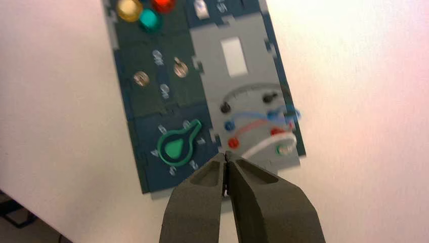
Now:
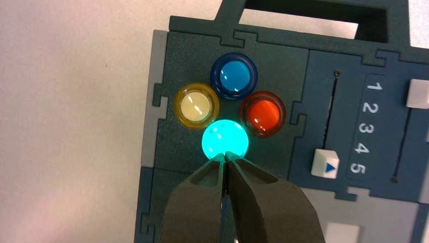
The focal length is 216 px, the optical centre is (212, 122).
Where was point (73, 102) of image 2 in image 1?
[70, 66]
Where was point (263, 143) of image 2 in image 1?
[168, 12]
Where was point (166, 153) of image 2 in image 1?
[121, 37]
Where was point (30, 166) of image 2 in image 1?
[54, 117]
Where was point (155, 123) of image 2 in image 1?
[111, 24]
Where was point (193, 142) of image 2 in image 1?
[133, 26]
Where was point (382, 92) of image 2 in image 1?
out of view
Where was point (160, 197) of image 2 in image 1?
[126, 61]
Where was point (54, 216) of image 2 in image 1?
[78, 146]
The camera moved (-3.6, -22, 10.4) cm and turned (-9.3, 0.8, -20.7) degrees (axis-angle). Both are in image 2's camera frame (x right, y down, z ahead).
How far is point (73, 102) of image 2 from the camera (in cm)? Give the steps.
In image 1: (70, 66)
Lens distortion: small
Corrected for the turn = (70, 66) rotated by (9.3, -0.8, 20.7) degrees = (93, -26)
Disparity in y = -26 - 102 = -128 px
Pixels from centre = -26 - 122 = -148 px
Depth = (focal length × move down - pixels from centre × move ahead) / disparity = (216 × (-22) - (-148) × 10.4) / (-128) = (-4752 - (-1539.2)) / (-128) = -3212.8 / (-128) = 25.1 cm
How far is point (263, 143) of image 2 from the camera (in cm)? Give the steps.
In image 1: (168, 12)
Lens distortion: small
Corrected for the turn = (168, 12) rotated by (9.3, -0.8, 20.7) degrees = (213, -47)
Disparity in y = -47 - 143 = -190 px
Pixels from centre = -47 - 122 = -169 px
Depth = (focal length × move down - pixels from centre × move ahead) / disparity = (216 × (-22) - (-169) × 10.4) / (-190) = (-4752 - (-1757.6)) / (-190) = -2994.4 / (-190) = 15.8 cm
